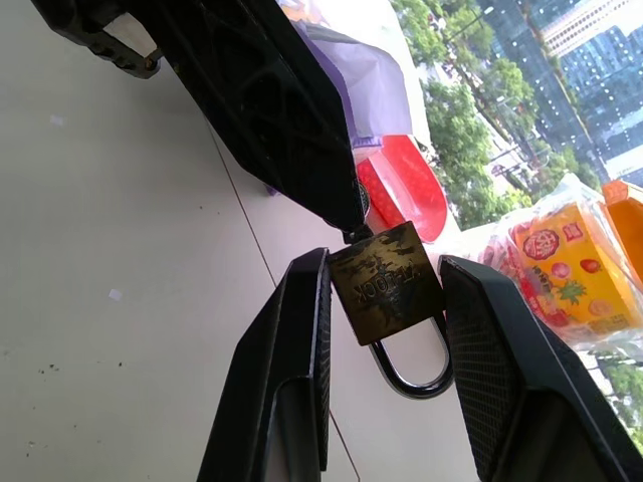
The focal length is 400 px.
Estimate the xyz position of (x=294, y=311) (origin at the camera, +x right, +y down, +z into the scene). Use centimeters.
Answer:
(-0.4, 1.3, 7.2)

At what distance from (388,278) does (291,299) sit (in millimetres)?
32

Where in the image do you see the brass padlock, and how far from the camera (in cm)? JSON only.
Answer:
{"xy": [388, 283], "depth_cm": 10.0}

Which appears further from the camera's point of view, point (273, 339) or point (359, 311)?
point (359, 311)

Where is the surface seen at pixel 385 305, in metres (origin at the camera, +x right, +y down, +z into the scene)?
(0.017, 0.016, 0.099)

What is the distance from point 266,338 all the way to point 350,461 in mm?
179

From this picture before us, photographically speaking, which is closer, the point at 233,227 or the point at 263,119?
the point at 263,119

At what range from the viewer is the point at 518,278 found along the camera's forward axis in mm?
330

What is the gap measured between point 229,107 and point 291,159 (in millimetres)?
19

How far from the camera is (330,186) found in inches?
3.69

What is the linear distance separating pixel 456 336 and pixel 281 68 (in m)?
0.068

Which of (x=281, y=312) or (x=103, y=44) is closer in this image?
(x=281, y=312)

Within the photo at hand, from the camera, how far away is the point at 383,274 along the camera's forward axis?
0.328 feet

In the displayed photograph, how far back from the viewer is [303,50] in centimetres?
8.2

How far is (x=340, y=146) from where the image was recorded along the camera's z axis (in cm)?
8.7

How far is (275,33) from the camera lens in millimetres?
81

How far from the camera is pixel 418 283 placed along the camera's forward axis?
9.8 cm

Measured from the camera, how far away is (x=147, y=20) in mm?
92
